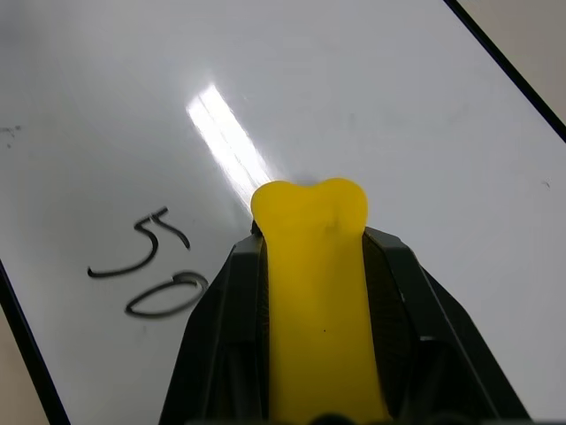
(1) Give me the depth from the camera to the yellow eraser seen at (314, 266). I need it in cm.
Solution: 8.8 cm
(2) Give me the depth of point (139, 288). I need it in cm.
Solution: 10.8 cm
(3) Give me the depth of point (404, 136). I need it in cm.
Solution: 12.5 cm
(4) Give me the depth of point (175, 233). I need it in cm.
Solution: 11.3 cm
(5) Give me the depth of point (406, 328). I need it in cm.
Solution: 6.4 cm
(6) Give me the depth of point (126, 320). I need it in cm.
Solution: 10.5 cm
